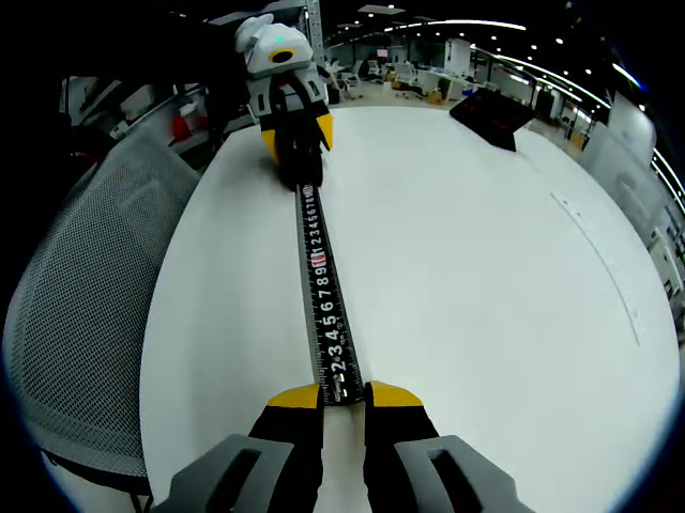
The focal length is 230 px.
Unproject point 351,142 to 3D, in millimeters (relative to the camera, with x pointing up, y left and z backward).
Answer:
(194, -11, -304)

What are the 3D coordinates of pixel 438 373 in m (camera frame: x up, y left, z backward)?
(-0.066, -0.060, -0.126)

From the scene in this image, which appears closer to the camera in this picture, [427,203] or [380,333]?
[380,333]

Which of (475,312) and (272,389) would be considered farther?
(475,312)

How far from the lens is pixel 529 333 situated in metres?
0.133

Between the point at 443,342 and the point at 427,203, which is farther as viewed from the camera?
the point at 427,203

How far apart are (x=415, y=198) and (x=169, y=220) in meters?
0.329

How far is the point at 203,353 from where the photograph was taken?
13.6cm

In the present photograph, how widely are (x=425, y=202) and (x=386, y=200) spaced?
0.041m

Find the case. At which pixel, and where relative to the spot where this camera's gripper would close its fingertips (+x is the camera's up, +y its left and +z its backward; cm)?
(302, 159), offset (18.5, 5.0, -10.1)

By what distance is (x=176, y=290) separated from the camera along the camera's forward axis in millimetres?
167

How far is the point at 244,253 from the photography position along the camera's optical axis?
18.7cm

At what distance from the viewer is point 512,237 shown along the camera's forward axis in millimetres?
189

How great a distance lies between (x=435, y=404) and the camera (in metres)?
0.114

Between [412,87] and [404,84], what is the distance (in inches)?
6.87

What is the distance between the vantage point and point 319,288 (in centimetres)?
15.9

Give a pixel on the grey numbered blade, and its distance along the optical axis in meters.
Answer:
(324, 298), 0.153 meters

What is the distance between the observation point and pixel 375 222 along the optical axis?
20.2 centimetres

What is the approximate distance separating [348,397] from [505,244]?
20.0 cm
